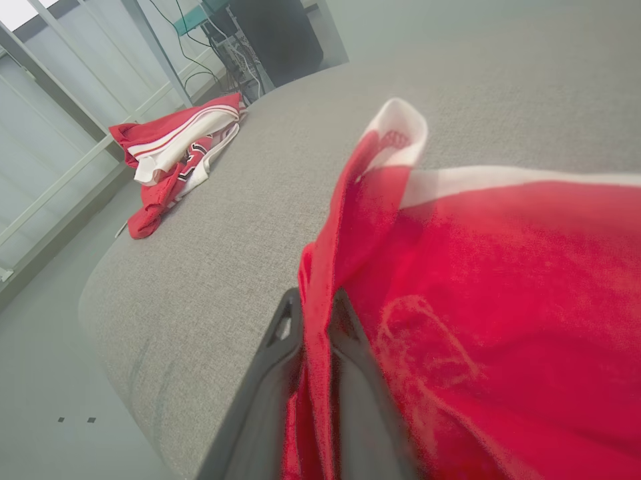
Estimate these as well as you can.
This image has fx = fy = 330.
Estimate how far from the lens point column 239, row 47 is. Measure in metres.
Point column 239, row 47 sits about 1.430 metres away.
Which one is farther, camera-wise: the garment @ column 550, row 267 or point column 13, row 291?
Point column 13, row 291 is the farther one.
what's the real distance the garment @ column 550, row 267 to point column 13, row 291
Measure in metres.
Just about 2.410 metres.
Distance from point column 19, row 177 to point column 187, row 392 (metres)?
Approximately 2.316 metres.
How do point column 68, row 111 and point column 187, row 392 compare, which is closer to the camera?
Should be point column 187, row 392.
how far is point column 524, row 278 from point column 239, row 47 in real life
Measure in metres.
Around 1.595 metres, point to point.
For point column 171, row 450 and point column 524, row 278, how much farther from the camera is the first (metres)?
It's 0.062 metres deeper.
